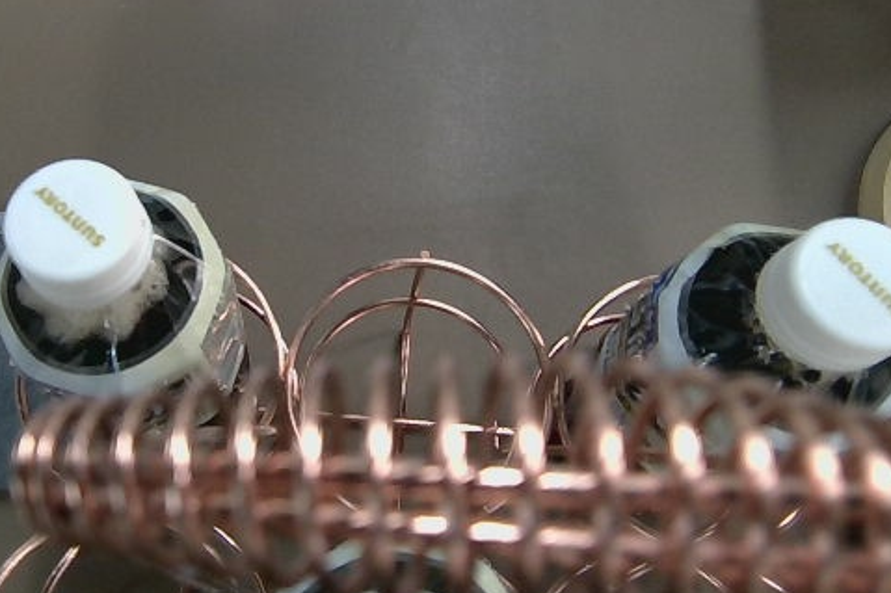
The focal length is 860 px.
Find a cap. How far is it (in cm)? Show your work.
Position in the image: (79, 235)
Endpoints: (36, 173), (121, 293)
Size in pixels = √((121 - 36)² + (293 - 173)²) = 147 px
Physical size ≈ 3.2 cm
Depth = focal length × physical size / size in pixels = 860 × 3.2 / 147 = 18.7 cm
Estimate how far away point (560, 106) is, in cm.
42.6
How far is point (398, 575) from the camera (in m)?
0.194
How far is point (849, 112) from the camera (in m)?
0.422
